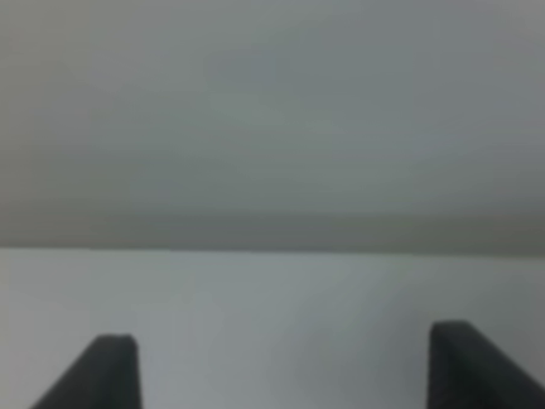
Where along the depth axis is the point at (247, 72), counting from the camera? 0.367 m.
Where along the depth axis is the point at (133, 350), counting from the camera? 0.111 m.
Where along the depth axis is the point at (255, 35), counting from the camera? 0.350 m.
